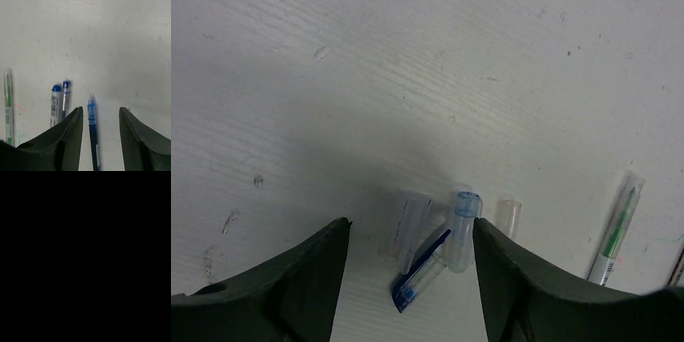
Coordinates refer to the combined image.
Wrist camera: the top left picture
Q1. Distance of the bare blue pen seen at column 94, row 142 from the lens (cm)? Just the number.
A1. 22.9

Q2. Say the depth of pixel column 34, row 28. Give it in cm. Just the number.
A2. 23.1

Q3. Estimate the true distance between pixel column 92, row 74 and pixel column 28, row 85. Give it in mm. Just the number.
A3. 94

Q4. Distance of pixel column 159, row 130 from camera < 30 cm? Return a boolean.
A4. true

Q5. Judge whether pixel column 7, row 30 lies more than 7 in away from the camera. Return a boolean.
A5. true

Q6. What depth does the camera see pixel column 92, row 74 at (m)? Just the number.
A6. 0.217

